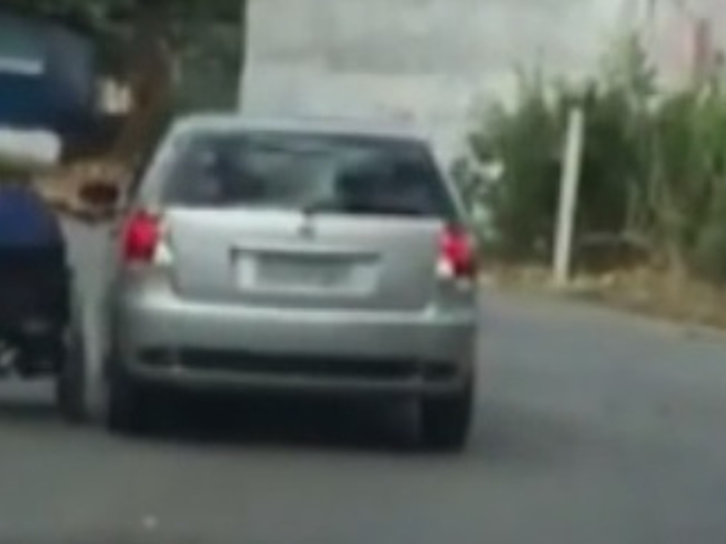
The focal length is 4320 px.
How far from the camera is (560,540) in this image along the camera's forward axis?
15.2 m

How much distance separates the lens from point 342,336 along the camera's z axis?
18301 mm

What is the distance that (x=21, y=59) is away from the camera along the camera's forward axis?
64385 mm

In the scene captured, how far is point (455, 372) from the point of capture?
18.5 meters

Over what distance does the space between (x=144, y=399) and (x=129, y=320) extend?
26.7 inches

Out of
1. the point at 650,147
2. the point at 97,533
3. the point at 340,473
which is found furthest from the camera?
the point at 650,147

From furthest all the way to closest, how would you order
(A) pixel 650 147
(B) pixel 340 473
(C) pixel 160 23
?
(C) pixel 160 23 > (A) pixel 650 147 > (B) pixel 340 473

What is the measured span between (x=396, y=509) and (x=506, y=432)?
3837 millimetres

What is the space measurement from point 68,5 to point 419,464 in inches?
1686

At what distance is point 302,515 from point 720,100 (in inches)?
688

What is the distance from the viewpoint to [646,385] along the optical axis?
23.5 meters

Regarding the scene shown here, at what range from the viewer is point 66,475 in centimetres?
1690

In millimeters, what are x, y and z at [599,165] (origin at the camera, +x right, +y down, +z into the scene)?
(1831, -829, 33621)

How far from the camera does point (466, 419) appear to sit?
19.0 meters

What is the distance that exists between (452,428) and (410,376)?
60 centimetres

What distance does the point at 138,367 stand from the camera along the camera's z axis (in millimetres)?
18341

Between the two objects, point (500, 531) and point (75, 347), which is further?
point (75, 347)

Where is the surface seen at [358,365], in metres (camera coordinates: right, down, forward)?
(-0.02, 0.40, 18.40)

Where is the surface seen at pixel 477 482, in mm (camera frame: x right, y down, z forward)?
(462, 847, 17441)

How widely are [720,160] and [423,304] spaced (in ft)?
46.2

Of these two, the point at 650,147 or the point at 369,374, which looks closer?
the point at 369,374

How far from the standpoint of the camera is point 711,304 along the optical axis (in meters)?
30.4

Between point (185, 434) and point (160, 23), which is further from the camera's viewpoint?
point (160, 23)
